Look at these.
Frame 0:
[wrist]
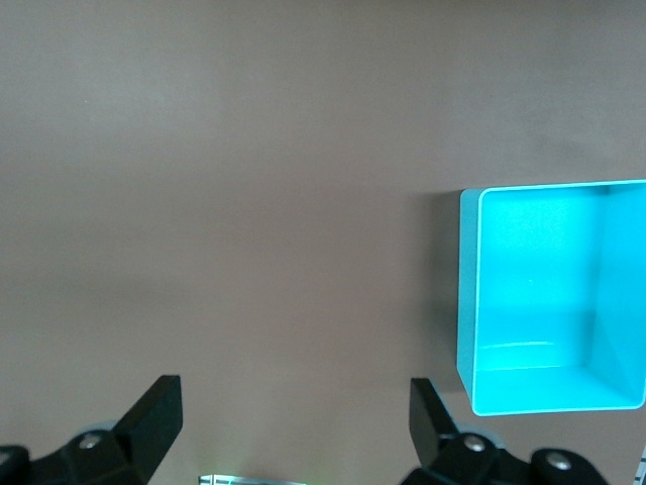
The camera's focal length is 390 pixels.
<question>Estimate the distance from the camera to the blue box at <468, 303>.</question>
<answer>About 55.7 centimetres.</answer>
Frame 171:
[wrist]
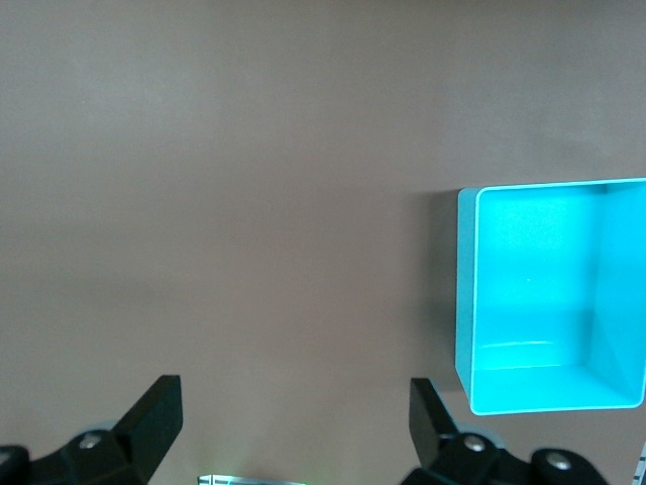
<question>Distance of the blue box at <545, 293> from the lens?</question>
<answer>About 61.4 centimetres.</answer>
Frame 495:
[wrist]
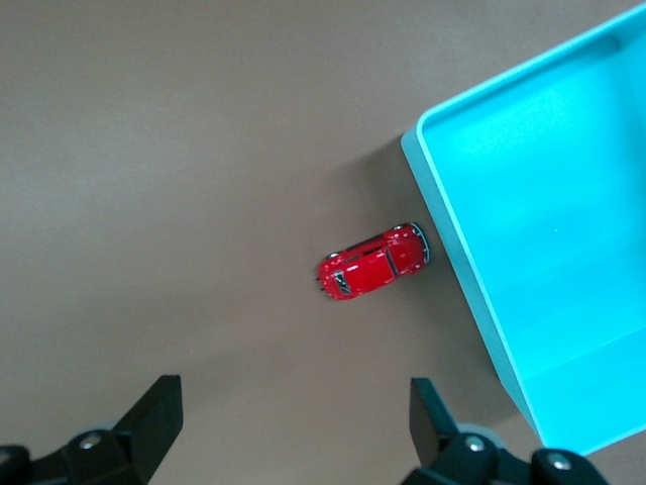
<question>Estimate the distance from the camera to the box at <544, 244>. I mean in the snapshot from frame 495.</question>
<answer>About 40.0 centimetres.</answer>
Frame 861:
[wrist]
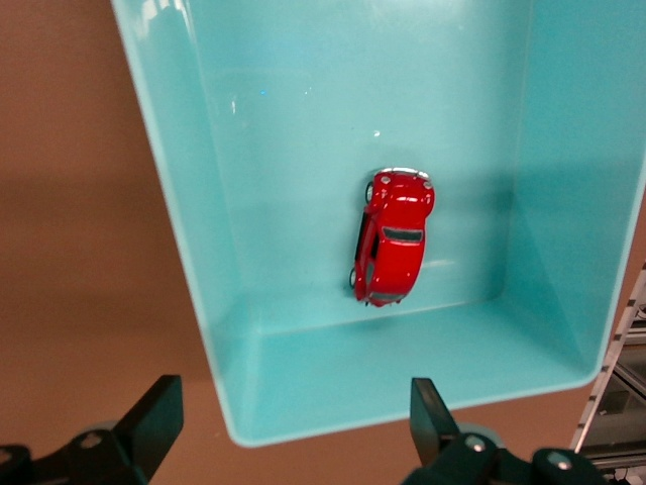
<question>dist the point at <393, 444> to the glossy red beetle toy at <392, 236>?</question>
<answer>About 25.3 centimetres.</answer>
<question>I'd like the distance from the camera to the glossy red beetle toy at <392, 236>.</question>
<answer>About 26.9 centimetres.</answer>
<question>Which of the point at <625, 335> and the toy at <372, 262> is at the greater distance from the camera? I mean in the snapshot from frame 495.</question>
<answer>The point at <625, 335>.</answer>
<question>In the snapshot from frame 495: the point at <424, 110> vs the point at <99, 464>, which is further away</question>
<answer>The point at <424, 110>.</answer>
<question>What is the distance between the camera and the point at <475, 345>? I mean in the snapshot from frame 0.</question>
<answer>About 52.7 centimetres.</answer>
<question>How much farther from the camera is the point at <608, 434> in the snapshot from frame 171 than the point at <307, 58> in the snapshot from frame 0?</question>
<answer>13.3 centimetres.</answer>
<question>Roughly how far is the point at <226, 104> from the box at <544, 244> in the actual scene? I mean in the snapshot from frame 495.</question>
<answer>About 34.4 centimetres.</answer>
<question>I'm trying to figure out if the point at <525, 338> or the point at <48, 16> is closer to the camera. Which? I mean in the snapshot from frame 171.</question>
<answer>The point at <48, 16>.</answer>
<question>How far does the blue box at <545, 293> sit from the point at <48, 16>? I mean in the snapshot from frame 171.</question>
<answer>About 82.7 centimetres.</answer>
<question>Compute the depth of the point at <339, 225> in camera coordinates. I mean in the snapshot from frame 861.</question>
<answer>About 29.7 centimetres.</answer>
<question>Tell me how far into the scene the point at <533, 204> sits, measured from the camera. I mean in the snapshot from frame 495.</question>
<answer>About 39.1 centimetres.</answer>
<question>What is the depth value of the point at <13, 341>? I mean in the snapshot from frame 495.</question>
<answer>About 39.7 centimetres.</answer>
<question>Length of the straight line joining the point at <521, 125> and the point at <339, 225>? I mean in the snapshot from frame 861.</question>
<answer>About 15.2 centimetres.</answer>
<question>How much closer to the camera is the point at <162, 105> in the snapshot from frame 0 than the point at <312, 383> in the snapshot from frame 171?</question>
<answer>10.0 centimetres.</answer>
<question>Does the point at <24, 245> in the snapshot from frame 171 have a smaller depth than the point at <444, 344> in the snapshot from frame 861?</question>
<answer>Nope.</answer>
